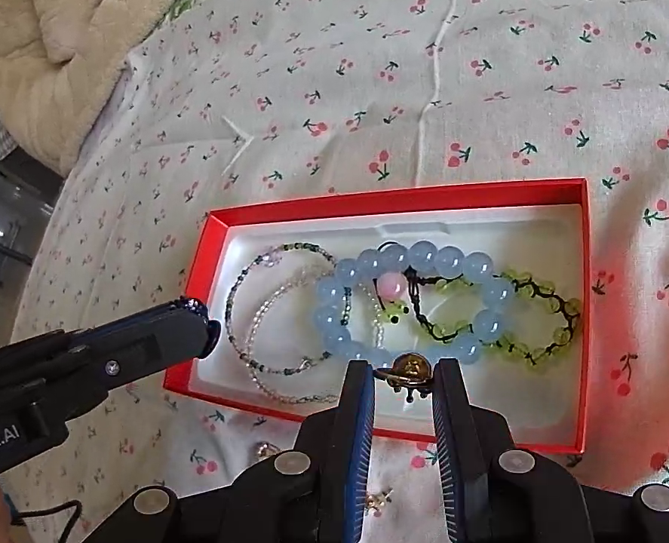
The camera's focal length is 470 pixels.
shallower of the spot at pixel 123,329 and the spot at pixel 286,380 ... the spot at pixel 123,329
estimated 3D distance, the spot at pixel 47,142 to the spot at pixel 330,67 ... 56.8 centimeters
the spot at pixel 47,142 camera range ... 61.9 centimeters
